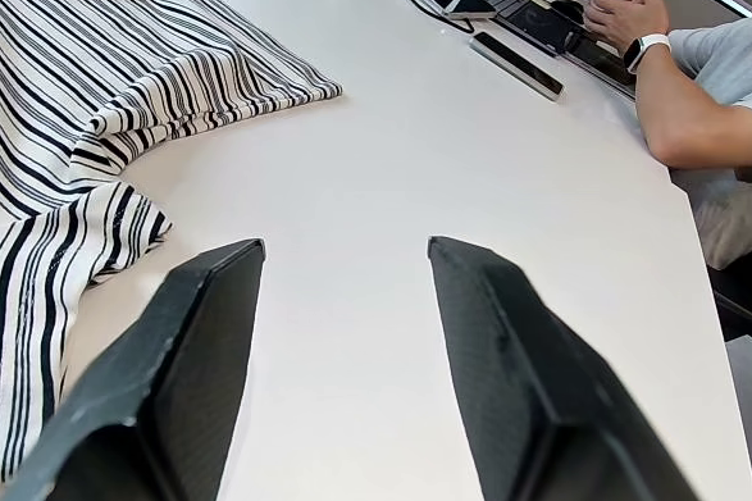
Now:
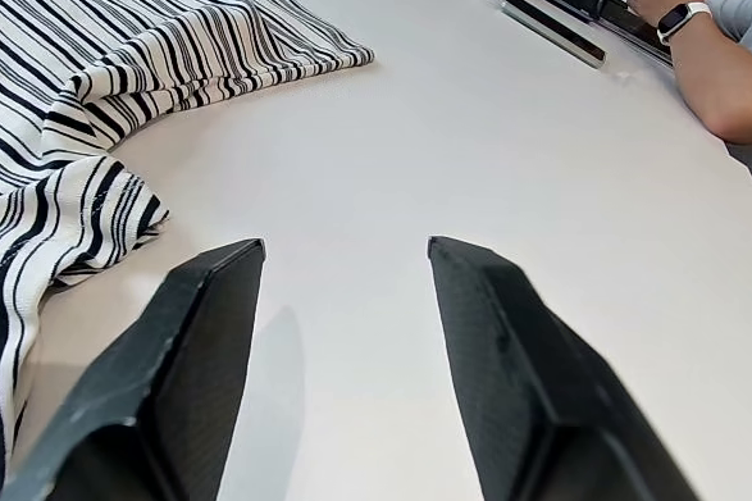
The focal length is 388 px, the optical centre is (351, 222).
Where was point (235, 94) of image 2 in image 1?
[218, 125]
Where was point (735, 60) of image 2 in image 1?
[683, 92]
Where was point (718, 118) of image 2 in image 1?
[661, 146]
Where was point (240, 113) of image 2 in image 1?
[223, 140]
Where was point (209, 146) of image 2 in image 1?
[193, 170]
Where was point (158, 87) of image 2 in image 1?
[156, 124]
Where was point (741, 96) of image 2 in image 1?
[684, 128]
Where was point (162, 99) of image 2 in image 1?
[158, 132]
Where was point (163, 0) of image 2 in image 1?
[159, 42]
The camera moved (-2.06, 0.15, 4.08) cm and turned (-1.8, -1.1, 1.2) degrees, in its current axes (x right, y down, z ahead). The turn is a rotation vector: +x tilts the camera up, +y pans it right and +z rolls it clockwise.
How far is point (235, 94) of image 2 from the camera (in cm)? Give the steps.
Match in image 1: (218, 125)
Lens distortion: small
Corrected for the turn = (218, 125) rotated by (1.8, 1.1, -1.2) degrees = (223, 115)
Shift in y = 115 - 94 = 21 px
Pixels from centre = 115 - 222 = -107 px
Depth = (focal length * move down - pixels from centre * move ahead) / shift = (388 * 0.15 - (-107) * 4.08) / 21 = (58.2 - (-436.56)) / 21 = 494.76 / 21 = 23.6 cm
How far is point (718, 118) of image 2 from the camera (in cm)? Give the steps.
Match in image 1: (661, 146)
Lens distortion: small
Corrected for the turn = (661, 146) rotated by (1.8, 1.1, -1.2) degrees = (674, 125)
Shift in x = 674 - 718 = -44 px
Pixels from centre = 674 - 351 = 323 px
Depth = (focal length * move right - pixels from centre * move ahead) / shift = (388 * (-2.06) - 323 * 4.08) / (-44) = (-799.28 - 1317.84) / (-44) = -2117.12 / (-44) = 48.1 cm
